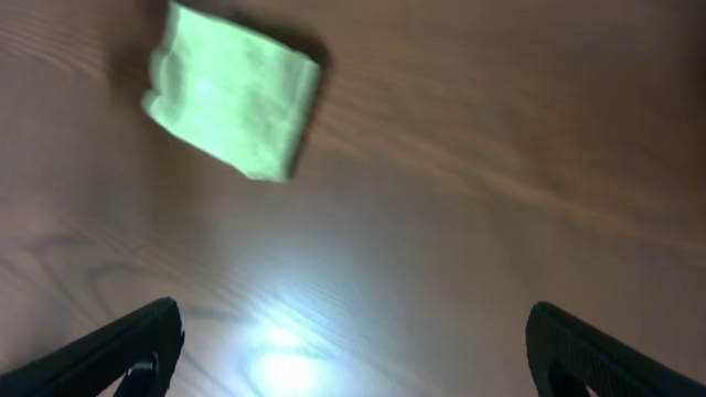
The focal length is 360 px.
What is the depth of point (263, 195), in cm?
35.7
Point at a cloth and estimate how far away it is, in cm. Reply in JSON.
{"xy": [228, 99], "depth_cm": 32.6}
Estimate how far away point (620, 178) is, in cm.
27.8
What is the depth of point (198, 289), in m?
0.365
